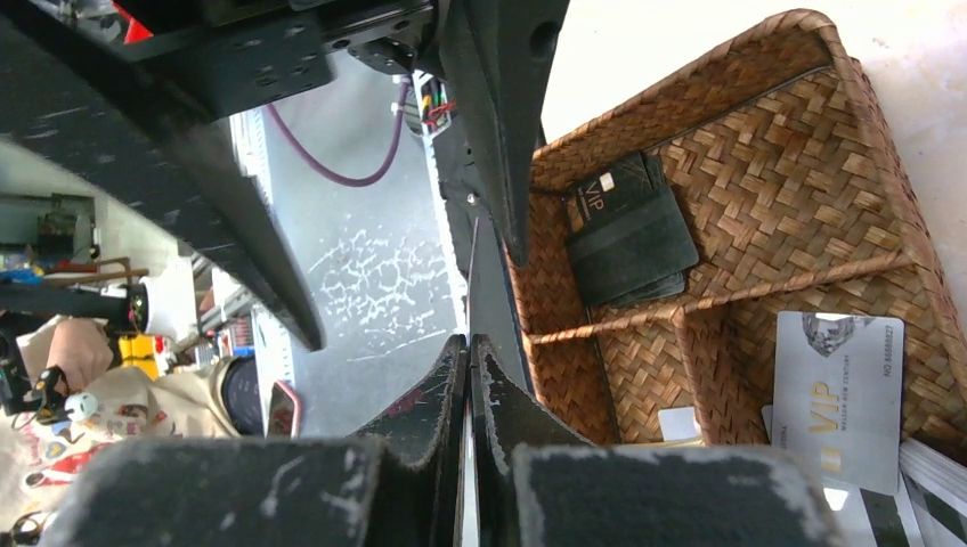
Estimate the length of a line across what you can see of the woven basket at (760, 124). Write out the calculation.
Actual size: about 19.2 cm
Edges: (526, 351), (921, 220)
Apparent size = sqrt((921 - 526)^2 + (351 - 220)^2) = 416 px
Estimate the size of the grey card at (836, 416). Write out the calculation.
Actual size: about 8.5 cm
Edges: (834, 479), (840, 315)
Apparent size = sqrt((840 - 834)^2 + (479 - 315)^2) = 164 px
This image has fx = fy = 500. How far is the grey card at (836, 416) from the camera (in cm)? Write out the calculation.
Distance from the camera = focal length * actual size / apparent size = 500 * 8.5 / 164 = 25.9 cm
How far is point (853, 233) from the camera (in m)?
0.249
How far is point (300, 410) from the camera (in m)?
0.662
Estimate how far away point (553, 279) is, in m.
0.339
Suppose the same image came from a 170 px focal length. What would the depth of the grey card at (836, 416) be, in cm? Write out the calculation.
Distance from the camera = focal length * actual size / apparent size = 170 * 8.5 / 164 = 8.8 cm
